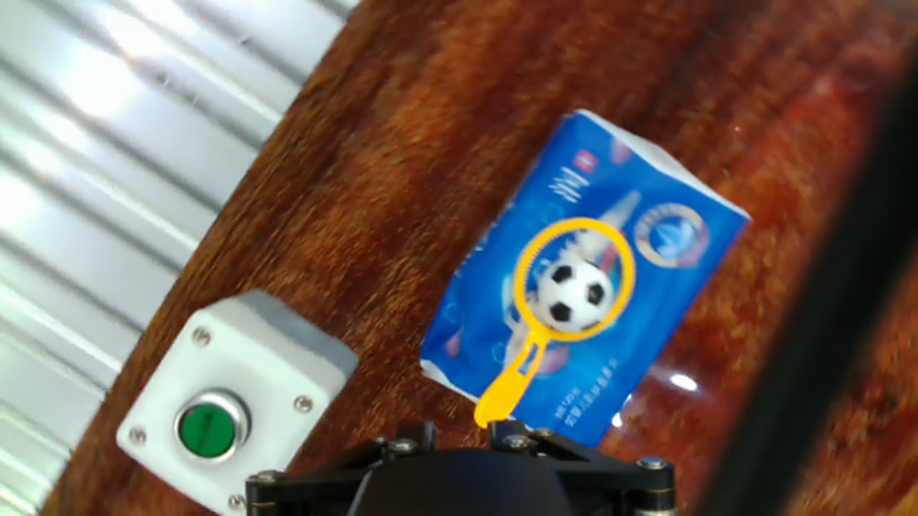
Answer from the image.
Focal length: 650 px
[request] Locate the blue pack in 3D relative to the camera. Output x, y, z in inches, where the axes are x right, y up, z backward.
[reply] 2.6, 1.6, -11.7
[request] Compute the position of the green button relative to the camera in inches. Axis convention: x right, y up, z backward.
[reply] -4.2, -2.6, -10.6
[request] Estimate where the ball is relative to the camera in 3D, returning x, y, z in inches with axes x right, y up, z backward.
[reply] 2.0, -0.5, -11.4
